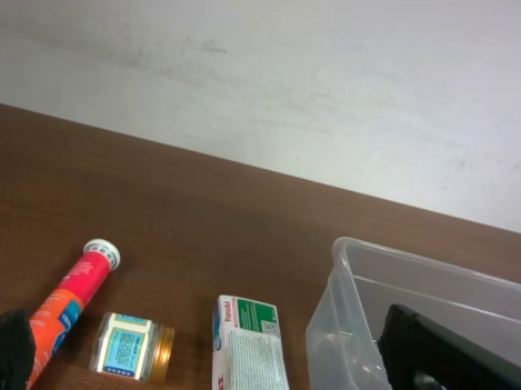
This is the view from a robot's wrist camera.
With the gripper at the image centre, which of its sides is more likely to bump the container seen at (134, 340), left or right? Left
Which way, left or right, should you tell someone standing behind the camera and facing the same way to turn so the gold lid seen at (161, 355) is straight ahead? Left
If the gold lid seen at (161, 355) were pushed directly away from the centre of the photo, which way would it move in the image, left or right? Left
